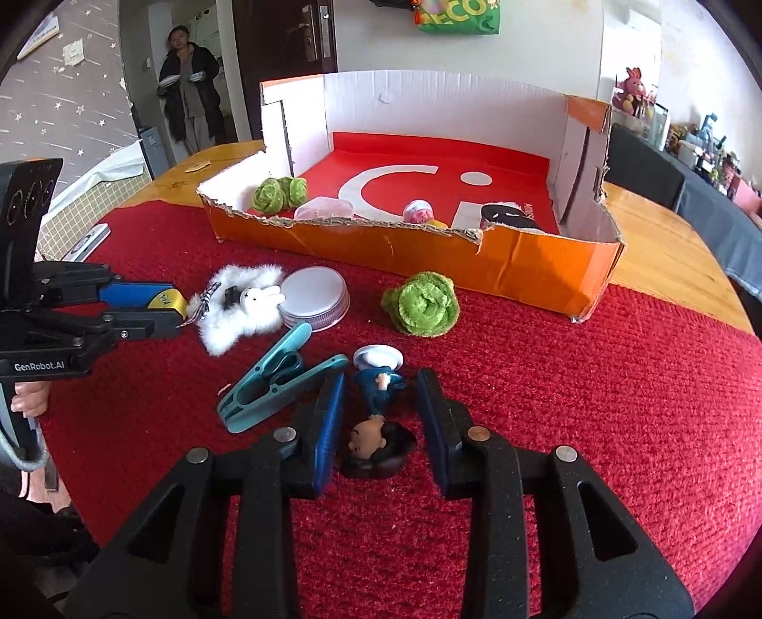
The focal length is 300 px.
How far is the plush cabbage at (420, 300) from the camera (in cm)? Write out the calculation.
Real span: about 2.9 cm
Edges: (408, 278), (441, 336)
Span in the image = sqrt((441 - 408)^2 + (336 - 278)^2) = 67 px
Depth = focal length * real span / span in the image = 300 * 2.9 / 67 = 13.0 cm
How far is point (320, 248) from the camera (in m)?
0.171
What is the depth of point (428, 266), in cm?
15.0
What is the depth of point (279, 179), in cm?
21.8
